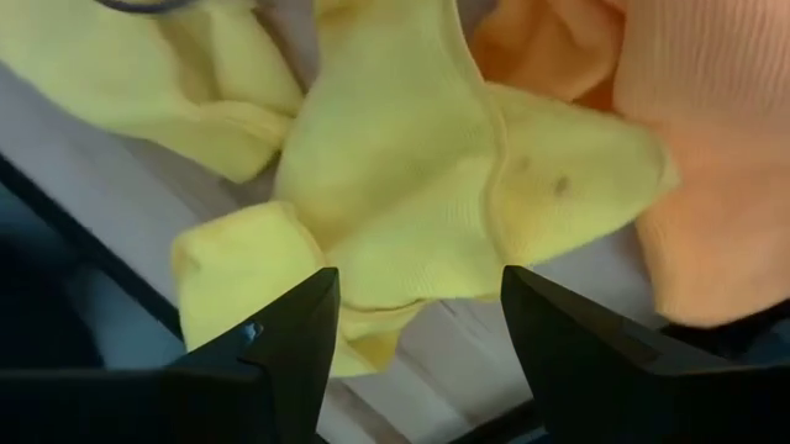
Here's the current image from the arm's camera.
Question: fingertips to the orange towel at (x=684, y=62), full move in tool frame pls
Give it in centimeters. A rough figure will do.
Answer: 8cm right, then 6cm up, then 4cm forward.

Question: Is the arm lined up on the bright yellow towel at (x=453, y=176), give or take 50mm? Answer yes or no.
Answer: Yes.

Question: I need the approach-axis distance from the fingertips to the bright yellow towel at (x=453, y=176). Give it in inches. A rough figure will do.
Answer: 2in.

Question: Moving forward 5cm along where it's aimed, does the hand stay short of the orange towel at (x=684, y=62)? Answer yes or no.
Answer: No.

